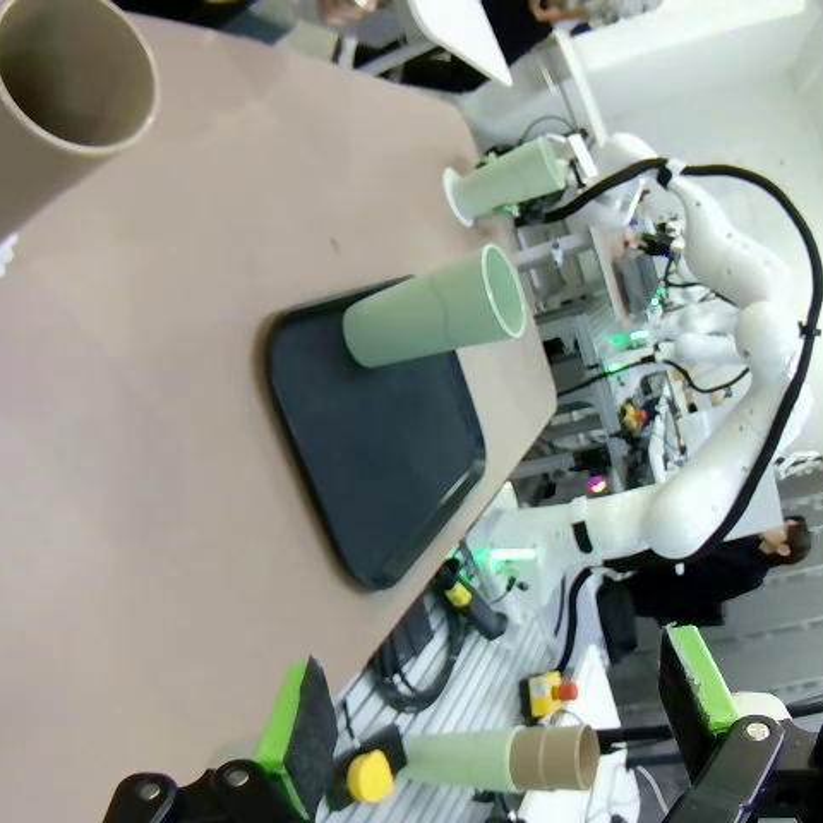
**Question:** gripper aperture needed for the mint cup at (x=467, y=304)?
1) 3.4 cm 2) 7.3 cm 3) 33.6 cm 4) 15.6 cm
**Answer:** 2

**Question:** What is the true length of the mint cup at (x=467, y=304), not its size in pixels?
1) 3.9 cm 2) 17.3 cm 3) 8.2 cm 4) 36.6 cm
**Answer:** 2

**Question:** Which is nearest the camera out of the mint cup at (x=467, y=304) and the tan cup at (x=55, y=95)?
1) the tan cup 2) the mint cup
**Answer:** 1

